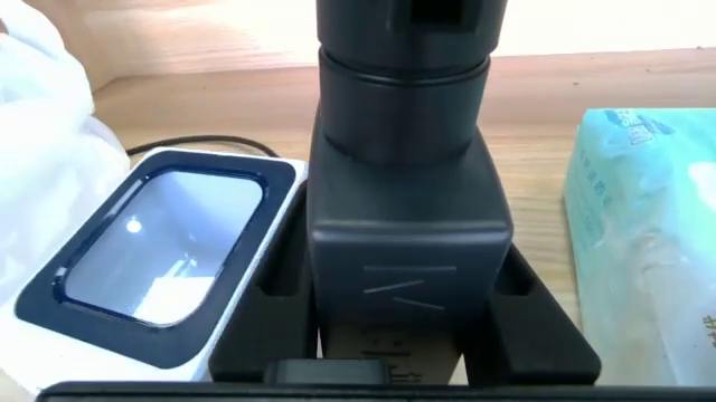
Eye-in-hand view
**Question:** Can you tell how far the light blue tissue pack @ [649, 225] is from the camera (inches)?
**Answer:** 5.1 in from the camera.

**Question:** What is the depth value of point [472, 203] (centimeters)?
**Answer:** I'd estimate 6.9 cm.

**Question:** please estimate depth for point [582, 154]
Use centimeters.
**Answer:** Close to 19.1 cm.

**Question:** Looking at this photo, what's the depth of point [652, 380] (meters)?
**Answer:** Roughly 0.112 m.

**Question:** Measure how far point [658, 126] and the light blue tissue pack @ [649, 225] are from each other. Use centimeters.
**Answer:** They're about 5.5 cm apart.

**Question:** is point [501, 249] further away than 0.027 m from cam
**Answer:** yes

